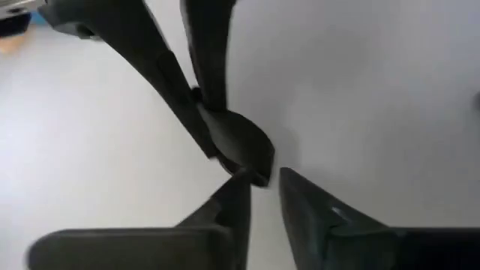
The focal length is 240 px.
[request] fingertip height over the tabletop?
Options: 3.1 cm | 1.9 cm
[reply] 3.1 cm
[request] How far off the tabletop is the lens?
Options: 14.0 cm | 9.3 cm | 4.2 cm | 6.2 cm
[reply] 14.0 cm
